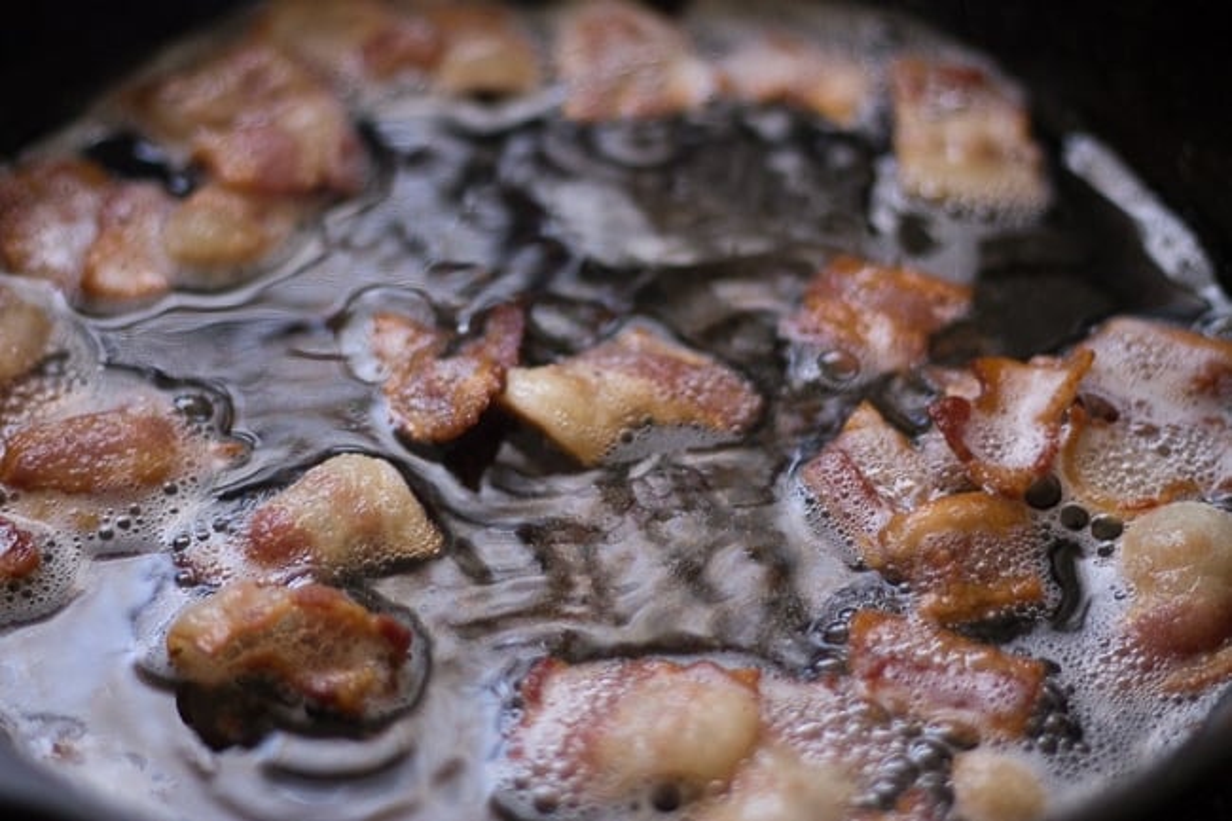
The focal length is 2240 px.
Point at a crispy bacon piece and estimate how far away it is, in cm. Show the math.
Pixel: (630, 393)
Opposite edges: (503, 399), (753, 389)
Span in pixels = sqrt((753 - 503)**2 + (399 - 389)**2) = 250 px
True span ~ 3.6 cm
Depth = focal length * true span / span in pixels = 2240 * 3.6 / 250 = 32.3 cm
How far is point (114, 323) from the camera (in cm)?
33.8
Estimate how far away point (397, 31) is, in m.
0.39
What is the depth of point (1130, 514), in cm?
31.0
